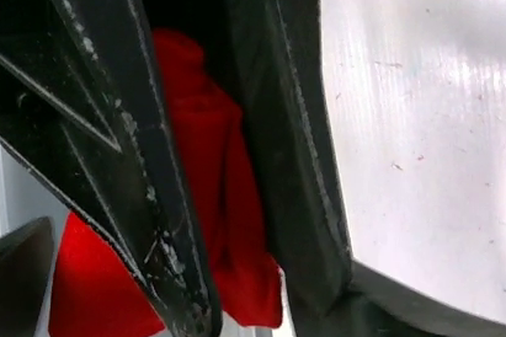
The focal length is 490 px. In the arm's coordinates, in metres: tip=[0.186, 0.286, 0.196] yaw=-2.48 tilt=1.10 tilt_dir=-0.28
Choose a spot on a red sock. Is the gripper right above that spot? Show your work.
Red sock: at (101, 311)
Spot straight below the gripper: (428, 189)
Error right in the image ≈ 0.011 m, after correcting for the viewing angle (in raw pixels, the point is left of the landing spot)
Error up in the image ≈ -0.016 m
Image right, in the arm's axes = (cos(yaw), sin(yaw)) = (cos(-2.48), sin(-2.48)) = (-0.789, -0.614)
Image up, in the arm's axes = (-sin(yaw), cos(yaw)) = (0.614, -0.789)
Move = error right × image right + error up × image up = 0.011 × (-0.789, -0.614) + (-0.016) × (0.614, -0.789) = (-0.019, 0.006) m
Target = tip + move = (0.186, 0.286) + (-0.019, 0.006) = (0.167, 0.292) m
Length of the move = √((-0.019)² + 0.006²) = 0.01992 m
Lined up (within 0.02 m)? 0.01992 < 0.02, so yes
